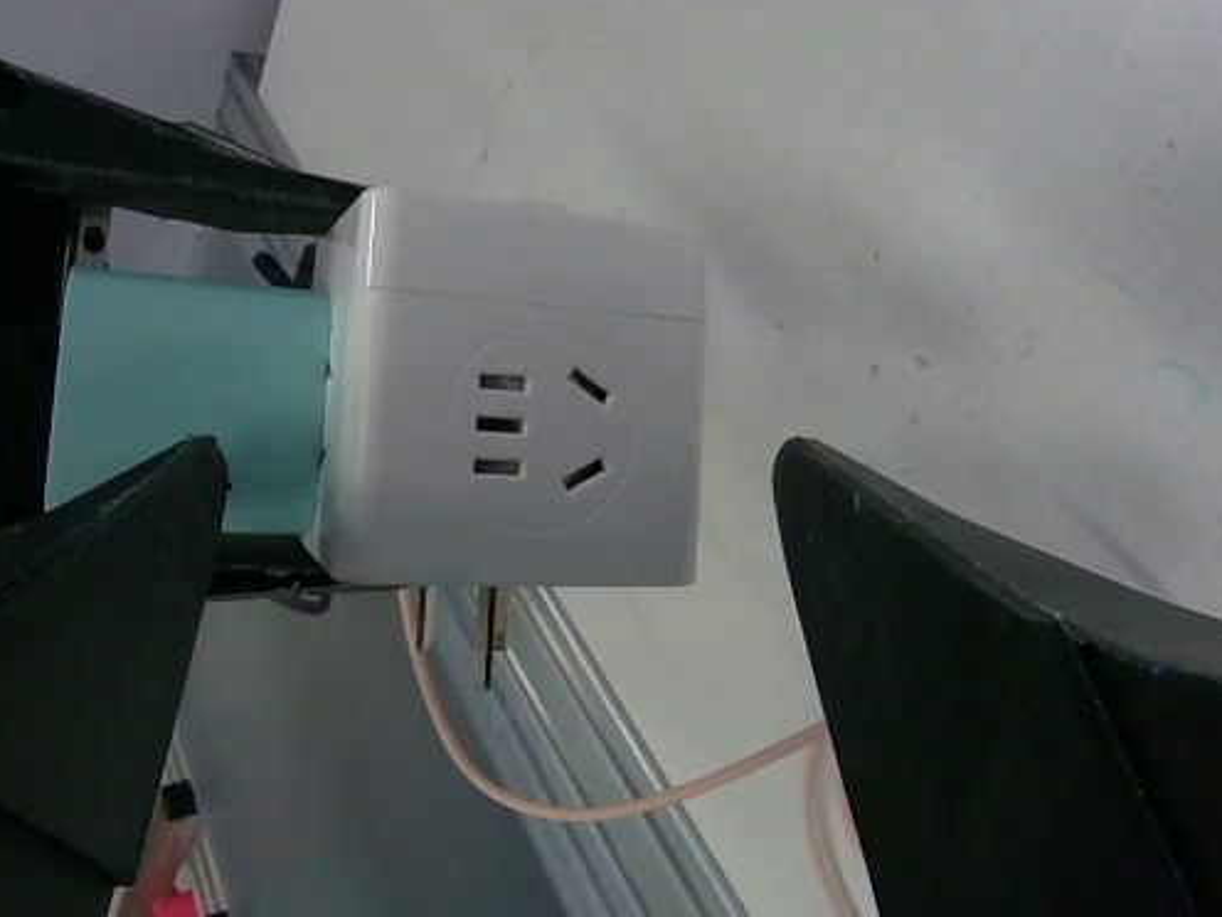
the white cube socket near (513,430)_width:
0.06 m.
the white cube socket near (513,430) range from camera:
0.15 m.
